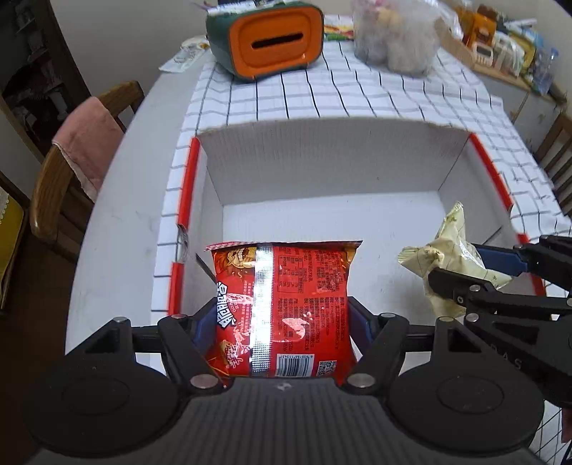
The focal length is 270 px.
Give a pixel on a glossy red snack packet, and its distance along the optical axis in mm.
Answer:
(282, 311), 129 mm

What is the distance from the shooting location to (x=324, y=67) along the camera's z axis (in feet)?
1.51

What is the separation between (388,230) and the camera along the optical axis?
0.28 meters

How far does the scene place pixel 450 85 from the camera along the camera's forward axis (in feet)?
1.41

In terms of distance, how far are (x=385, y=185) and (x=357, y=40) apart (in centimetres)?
40.6

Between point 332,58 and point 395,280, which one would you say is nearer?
point 395,280

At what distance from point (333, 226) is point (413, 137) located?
0.13m

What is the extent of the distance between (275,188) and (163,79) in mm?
460

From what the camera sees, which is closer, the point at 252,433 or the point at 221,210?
the point at 252,433

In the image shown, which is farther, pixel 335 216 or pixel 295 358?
pixel 335 216

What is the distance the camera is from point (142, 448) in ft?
0.11

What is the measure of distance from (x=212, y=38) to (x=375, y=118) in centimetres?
37.9

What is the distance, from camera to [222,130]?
0.714ft

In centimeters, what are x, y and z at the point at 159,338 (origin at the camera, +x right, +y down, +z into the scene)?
(-4.5, 3.6, 8.5)

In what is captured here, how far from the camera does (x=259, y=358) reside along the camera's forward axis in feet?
0.39

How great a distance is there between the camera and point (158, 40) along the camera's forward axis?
2.104 feet

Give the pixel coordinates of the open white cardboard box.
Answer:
[322,161]

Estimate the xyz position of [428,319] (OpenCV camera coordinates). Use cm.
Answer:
(14.7, 8.3, 23.4)

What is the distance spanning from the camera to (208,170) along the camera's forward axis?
0.25 metres
